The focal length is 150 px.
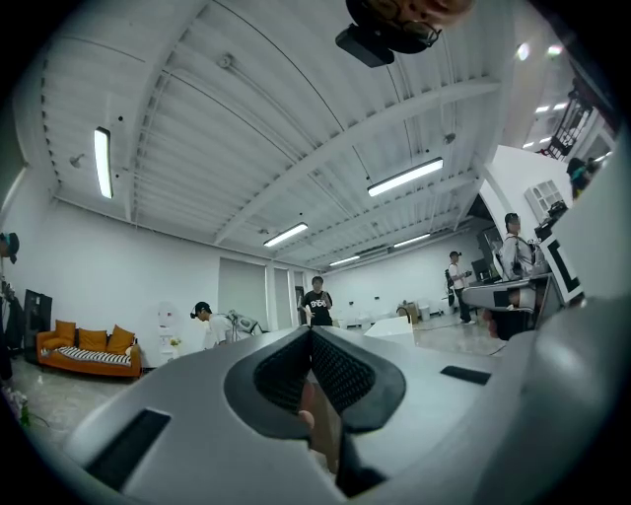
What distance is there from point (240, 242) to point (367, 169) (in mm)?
3338

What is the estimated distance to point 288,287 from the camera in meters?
5.18

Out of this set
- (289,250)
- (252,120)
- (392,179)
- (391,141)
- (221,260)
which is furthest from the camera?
(289,250)

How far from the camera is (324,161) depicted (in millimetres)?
1574

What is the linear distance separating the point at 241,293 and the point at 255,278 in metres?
0.67

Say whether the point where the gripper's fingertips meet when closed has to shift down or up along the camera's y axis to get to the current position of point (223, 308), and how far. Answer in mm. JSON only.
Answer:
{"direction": "down", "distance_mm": 1266}

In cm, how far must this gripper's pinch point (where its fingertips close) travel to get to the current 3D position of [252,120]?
184.6

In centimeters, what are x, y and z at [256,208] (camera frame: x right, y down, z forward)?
(-88.3, -70.6, 223.7)

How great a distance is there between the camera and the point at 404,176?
5.625 ft

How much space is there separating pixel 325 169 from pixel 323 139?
0.46 meters

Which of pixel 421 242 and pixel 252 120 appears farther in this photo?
pixel 421 242

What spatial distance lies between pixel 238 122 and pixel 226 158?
0.50 meters

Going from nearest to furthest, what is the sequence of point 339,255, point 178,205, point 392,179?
point 392,179 < point 178,205 < point 339,255

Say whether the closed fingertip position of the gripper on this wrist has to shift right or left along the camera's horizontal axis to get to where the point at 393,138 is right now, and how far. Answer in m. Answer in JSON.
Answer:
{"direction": "right", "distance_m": 1.027}

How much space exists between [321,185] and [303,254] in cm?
318.8

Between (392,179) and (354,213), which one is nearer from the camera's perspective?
(392,179)

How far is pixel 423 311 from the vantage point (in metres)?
4.00

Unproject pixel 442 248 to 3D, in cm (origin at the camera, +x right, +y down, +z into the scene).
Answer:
(463.6, -17.1, 431.7)

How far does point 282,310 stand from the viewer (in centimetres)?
464.2

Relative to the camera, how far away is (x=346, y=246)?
4.93 meters

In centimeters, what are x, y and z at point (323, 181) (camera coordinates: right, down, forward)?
(17.8, -109.1, 215.0)

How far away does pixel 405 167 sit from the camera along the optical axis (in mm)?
1928

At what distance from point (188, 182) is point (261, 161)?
1.16 m

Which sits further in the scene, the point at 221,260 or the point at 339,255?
the point at 339,255

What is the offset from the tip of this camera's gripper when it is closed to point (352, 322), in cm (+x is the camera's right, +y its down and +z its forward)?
(159.4, 271.2, 539.4)

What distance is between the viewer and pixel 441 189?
2.24 metres

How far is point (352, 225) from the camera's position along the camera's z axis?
323.5cm
